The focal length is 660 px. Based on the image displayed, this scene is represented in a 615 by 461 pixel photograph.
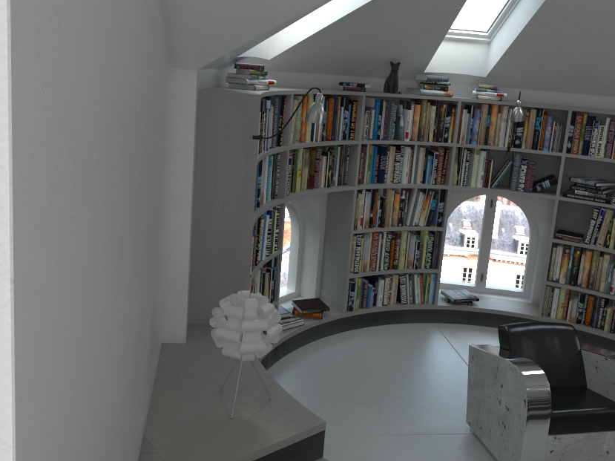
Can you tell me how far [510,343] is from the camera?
13.6 ft

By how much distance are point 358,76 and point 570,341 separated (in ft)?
8.95

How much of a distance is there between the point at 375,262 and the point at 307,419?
289cm

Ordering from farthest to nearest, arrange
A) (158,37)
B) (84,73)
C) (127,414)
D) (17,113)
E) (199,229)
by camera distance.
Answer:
(199,229) → (158,37) → (127,414) → (84,73) → (17,113)

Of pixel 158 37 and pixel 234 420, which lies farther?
pixel 234 420

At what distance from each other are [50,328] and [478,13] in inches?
726

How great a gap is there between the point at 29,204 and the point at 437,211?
523 cm

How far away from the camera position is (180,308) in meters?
3.60

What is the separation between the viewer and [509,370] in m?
3.82

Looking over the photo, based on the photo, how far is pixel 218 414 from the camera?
2973 mm

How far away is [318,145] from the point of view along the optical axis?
4.98m

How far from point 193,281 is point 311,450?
132 cm

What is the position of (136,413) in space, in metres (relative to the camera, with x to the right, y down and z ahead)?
(-0.62, 0.67, 2.46)

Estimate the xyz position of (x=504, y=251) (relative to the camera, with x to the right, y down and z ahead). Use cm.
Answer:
(961, 101, 3208)

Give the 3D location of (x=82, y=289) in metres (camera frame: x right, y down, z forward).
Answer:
(-0.43, 0.11, 1.28)

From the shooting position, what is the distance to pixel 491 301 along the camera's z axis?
6.26m

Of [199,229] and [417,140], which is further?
[417,140]

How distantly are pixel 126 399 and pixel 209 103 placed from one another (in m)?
1.94

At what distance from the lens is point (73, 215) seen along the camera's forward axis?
1.16 metres

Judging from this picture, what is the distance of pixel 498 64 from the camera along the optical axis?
556 centimetres

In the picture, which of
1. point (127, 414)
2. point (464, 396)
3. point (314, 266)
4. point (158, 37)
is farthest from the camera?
point (314, 266)

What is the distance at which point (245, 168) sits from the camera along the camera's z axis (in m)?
3.72

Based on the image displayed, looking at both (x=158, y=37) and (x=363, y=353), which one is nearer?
(x=158, y=37)
